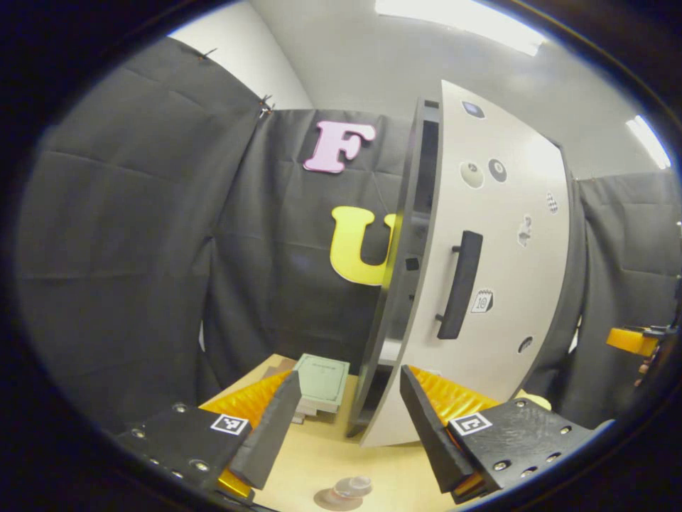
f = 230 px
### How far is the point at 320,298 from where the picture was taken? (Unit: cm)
87.8 centimetres from the camera.

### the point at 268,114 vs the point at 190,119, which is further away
The point at 268,114 is further away.

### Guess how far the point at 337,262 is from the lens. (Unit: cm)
I'd estimate 87.6 centimetres.

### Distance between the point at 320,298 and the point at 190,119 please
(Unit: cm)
Close to 105.7 centimetres.

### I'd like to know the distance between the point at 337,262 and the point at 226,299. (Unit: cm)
Just about 52.6 centimetres.

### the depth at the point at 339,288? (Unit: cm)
Looks like 87.3 centimetres.

